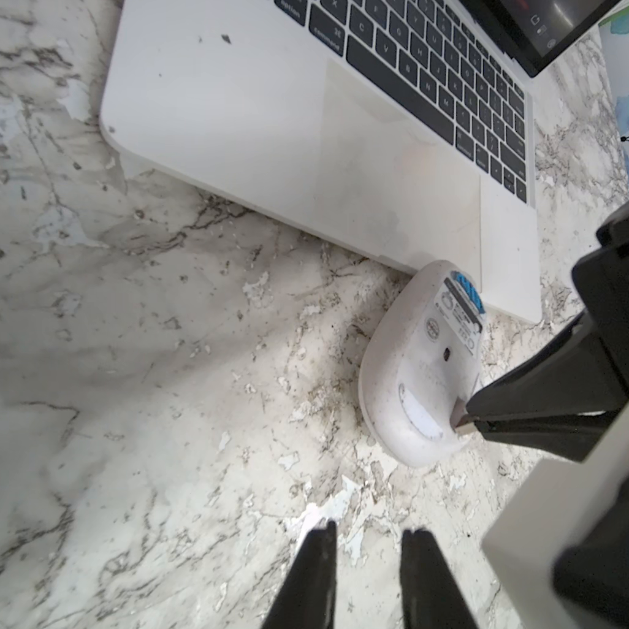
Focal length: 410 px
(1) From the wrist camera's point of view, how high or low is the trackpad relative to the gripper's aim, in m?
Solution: 0.038 metres up
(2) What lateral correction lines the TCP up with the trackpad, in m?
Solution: 0.017 metres to the right
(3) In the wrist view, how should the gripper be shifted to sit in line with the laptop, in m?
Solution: 0.024 metres to the left, 0.092 metres up
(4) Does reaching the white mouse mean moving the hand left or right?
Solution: right
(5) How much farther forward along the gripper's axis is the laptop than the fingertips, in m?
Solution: around 0.171 metres
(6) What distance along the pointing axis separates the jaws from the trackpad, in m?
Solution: around 0.175 metres
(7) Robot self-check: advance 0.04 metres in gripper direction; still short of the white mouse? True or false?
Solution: true
